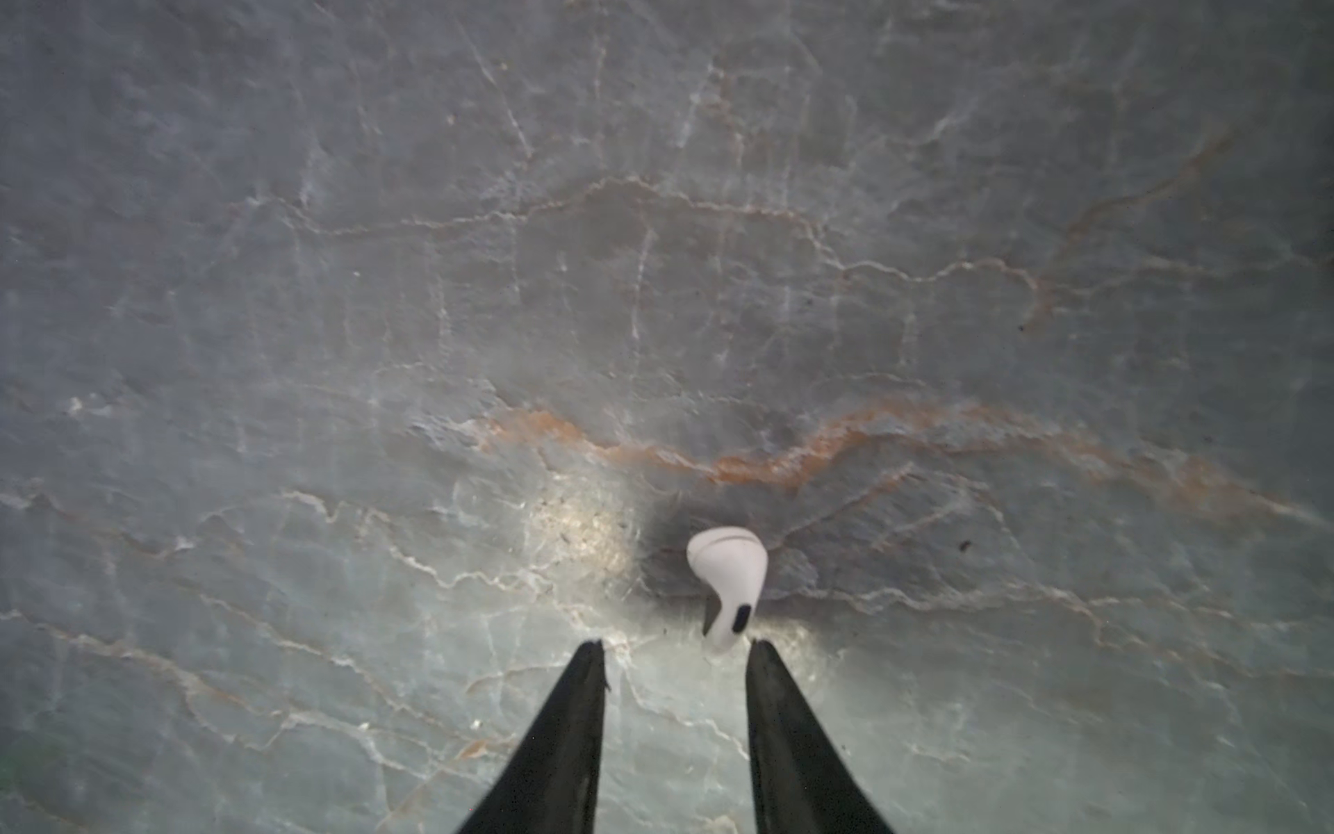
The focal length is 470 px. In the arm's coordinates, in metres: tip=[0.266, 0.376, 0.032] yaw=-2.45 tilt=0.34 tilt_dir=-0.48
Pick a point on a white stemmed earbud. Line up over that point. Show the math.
White stemmed earbud: pixel (726, 577)
Where the gripper would land: (680, 611)
Gap right in the image: about 0.011 m
Gap up in the image: about 0.010 m
Image right, in the arm's axes = (cos(yaw), sin(yaw)) = (cos(-2.45), sin(-2.45)) = (-0.770, -0.638)
Image up, in the arm's axes = (-sin(yaw), cos(yaw)) = (0.638, -0.770)
Move = gap right * image right + gap up * image up = 0.011 * (-0.770, -0.638) + 0.010 * (0.638, -0.770) = (-0.002, -0.015) m
New position = tip + move = (0.266, 0.376) + (-0.002, -0.015) = (0.264, 0.361) m
Length of the move = sqrt((-0.002)^2 + (-0.015)^2) = 0.015 m
Lined up to begin with (within 0.02 m)? 0.015 < 0.02, so yes
